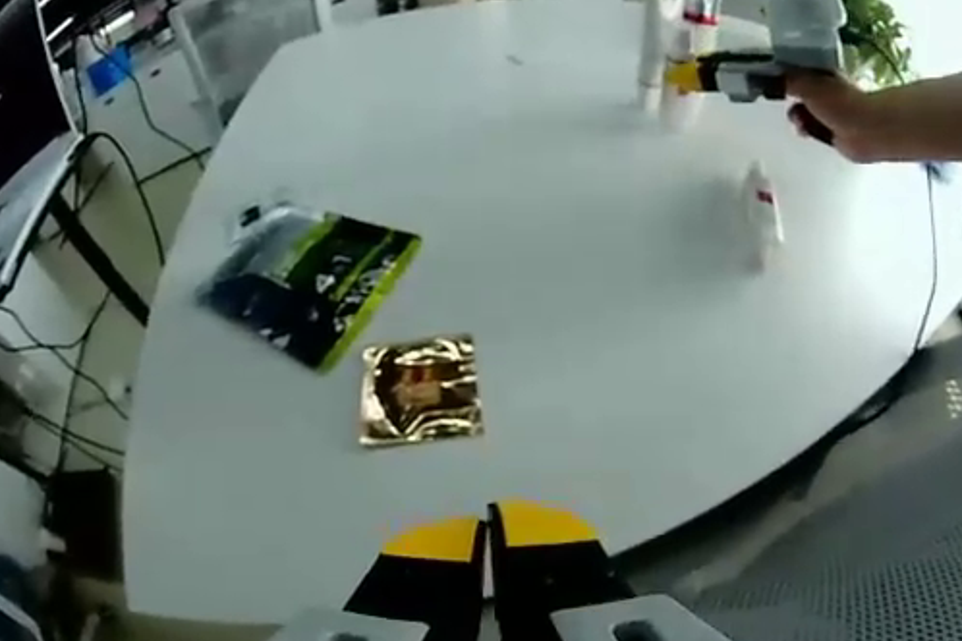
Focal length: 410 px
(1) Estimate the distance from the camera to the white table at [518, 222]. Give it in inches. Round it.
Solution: Roughly 11 inches
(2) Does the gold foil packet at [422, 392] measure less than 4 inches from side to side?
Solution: Yep
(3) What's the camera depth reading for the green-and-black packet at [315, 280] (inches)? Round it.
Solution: Roughly 10 inches
